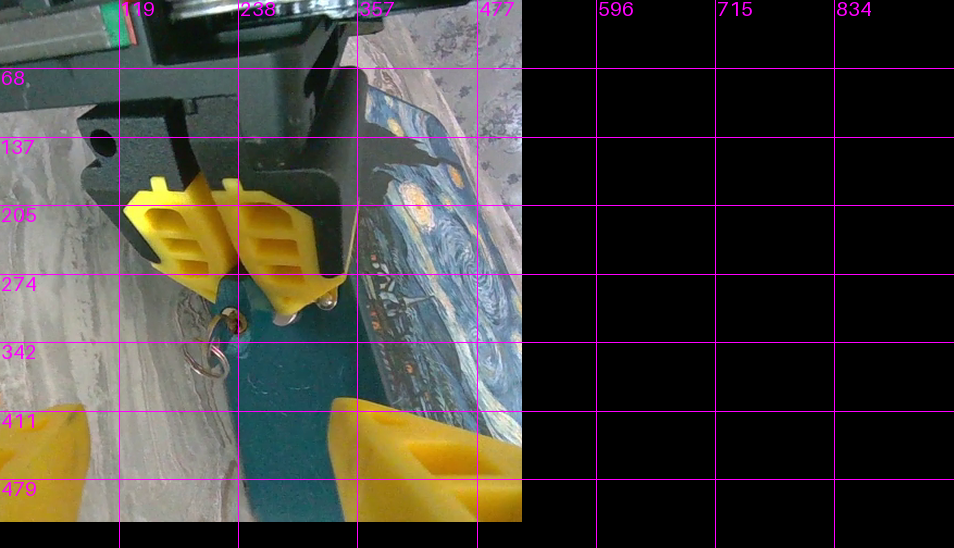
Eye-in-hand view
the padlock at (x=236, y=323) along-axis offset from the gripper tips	4 cm.
